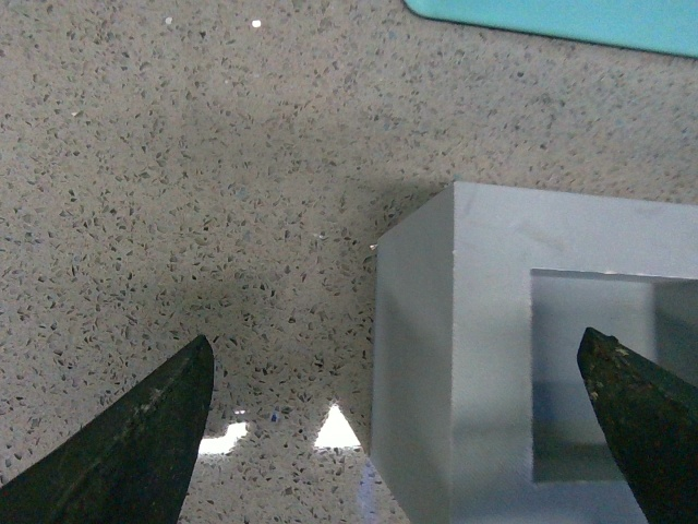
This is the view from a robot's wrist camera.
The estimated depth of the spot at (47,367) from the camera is 154 millimetres.
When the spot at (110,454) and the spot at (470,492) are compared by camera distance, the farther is the spot at (470,492).
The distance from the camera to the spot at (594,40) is 205 millimetres.
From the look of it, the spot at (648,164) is 209 millimetres from the camera.
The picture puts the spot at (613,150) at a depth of 206 millimetres.
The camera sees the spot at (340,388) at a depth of 171 millimetres.
